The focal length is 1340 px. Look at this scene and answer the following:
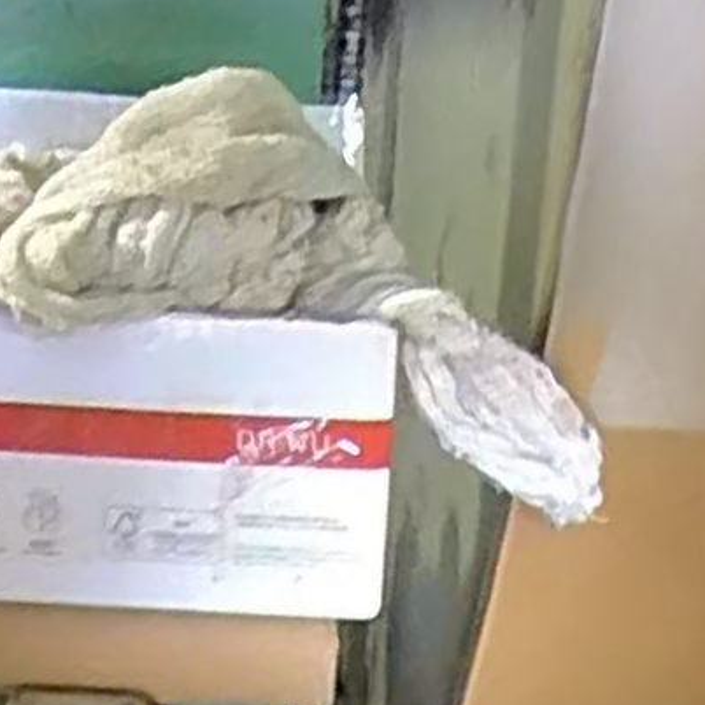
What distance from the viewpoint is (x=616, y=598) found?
0.51m

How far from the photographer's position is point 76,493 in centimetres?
36.1

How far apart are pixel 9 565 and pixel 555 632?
234 millimetres

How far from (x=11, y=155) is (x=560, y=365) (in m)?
0.18

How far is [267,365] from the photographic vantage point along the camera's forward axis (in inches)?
14.03

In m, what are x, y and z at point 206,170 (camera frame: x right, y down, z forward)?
(-0.039, -0.048, 0.350)

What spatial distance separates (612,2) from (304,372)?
128 mm

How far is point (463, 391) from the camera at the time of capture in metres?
0.39

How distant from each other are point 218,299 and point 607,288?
0.13 meters

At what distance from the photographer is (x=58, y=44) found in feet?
1.42

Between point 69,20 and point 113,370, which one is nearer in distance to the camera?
point 113,370

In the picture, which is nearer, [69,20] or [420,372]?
[420,372]

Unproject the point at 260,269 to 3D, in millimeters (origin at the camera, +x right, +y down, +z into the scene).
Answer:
(-25, -22, 356)

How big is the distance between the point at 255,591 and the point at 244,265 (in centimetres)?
9.1

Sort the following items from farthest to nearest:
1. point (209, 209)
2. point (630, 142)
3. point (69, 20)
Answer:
point (69, 20)
point (630, 142)
point (209, 209)

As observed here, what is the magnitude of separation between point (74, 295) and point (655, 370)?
18.8 cm

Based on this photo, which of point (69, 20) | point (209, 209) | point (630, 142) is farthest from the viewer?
point (69, 20)

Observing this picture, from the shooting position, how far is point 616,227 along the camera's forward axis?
1.314ft

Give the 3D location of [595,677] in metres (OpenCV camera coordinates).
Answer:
(0.097, 0.130, 0.554)

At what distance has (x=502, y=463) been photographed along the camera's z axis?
0.40 meters

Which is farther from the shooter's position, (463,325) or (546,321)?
(546,321)

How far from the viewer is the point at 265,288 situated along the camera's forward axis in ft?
1.17

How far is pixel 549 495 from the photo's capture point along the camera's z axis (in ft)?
1.35
